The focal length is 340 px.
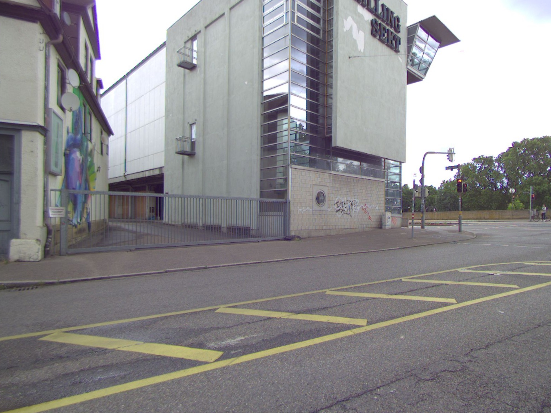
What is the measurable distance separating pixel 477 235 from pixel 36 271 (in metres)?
18.6

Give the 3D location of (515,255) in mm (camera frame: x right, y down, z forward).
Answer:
(7186, 1411, 9839)

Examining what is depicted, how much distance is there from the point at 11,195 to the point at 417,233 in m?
17.0

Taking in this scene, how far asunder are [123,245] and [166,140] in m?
17.3

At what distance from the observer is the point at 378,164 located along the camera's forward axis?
23.8 m

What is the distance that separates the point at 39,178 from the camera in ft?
33.5

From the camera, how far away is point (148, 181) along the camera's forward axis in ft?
130

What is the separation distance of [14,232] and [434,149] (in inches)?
1085

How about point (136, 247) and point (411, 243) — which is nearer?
point (136, 247)

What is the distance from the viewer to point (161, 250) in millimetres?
11765

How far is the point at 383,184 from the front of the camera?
2409 cm

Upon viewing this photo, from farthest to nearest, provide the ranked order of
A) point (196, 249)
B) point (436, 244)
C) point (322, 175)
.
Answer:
point (322, 175)
point (436, 244)
point (196, 249)

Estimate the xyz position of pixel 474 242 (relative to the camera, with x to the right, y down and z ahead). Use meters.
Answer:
(8.32, 1.44, 13.85)

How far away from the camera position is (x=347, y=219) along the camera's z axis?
2109 cm

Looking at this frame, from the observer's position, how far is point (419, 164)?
85.1 feet

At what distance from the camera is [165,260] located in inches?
389

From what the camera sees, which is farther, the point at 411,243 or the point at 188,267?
the point at 411,243

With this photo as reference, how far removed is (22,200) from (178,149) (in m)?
14.9

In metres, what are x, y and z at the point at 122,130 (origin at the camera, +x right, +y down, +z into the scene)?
(-17.58, -8.33, 39.89)

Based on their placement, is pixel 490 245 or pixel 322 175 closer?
pixel 490 245

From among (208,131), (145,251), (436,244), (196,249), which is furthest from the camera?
(208,131)

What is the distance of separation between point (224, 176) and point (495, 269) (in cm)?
1627

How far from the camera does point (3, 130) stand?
9517mm
